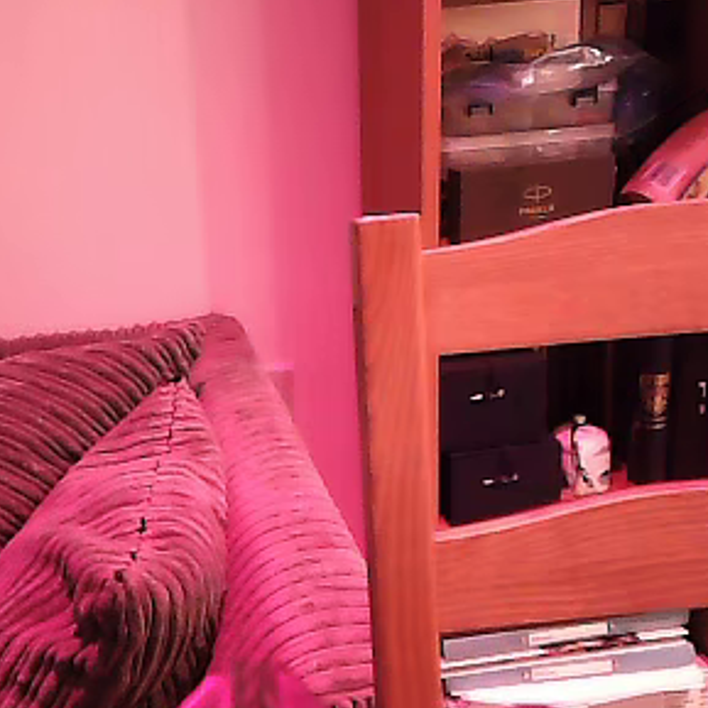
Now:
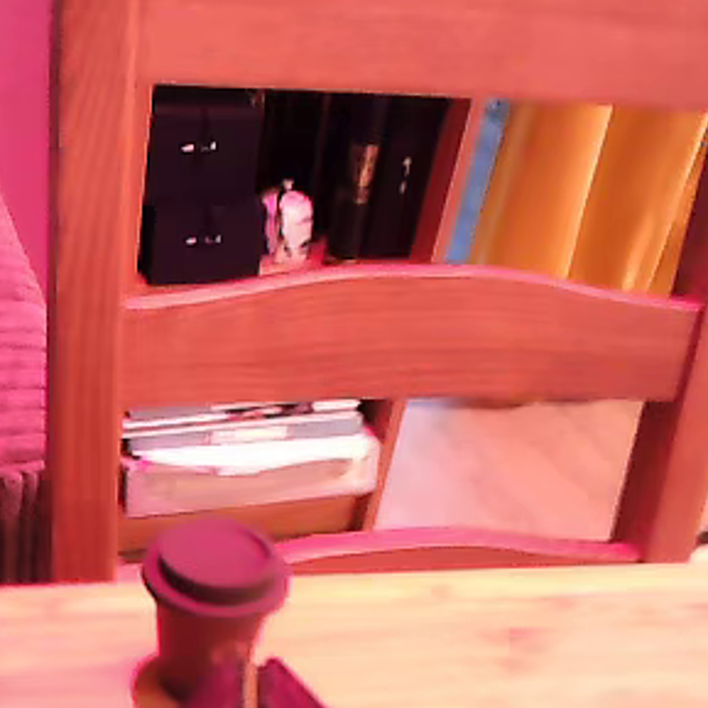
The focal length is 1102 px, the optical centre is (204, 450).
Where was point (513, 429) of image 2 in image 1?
out of view
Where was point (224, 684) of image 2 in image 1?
on the gripper
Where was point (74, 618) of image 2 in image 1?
out of view
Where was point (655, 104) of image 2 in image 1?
out of view
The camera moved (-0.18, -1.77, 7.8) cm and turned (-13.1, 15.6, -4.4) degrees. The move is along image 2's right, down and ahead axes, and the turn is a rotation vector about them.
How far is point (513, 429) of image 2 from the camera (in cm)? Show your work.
Match in image 1: out of view, so can't triangulate
Depth by eye ≈ 189.4 cm
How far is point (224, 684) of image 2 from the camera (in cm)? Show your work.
Match in image 1: it moves with the camera, so can't triangulate
Depth by eye ≈ 12.0 cm
